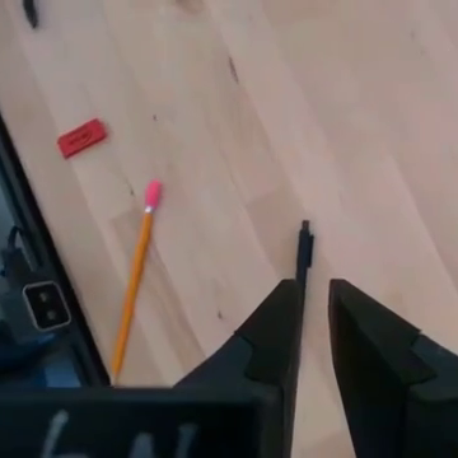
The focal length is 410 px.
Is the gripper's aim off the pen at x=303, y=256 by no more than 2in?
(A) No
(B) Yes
(A) No
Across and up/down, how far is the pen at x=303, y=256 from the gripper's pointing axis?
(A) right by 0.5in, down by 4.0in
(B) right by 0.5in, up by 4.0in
(A) right by 0.5in, down by 4.0in
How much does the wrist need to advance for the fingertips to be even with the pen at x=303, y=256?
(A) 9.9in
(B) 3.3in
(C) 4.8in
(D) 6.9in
(A) 9.9in
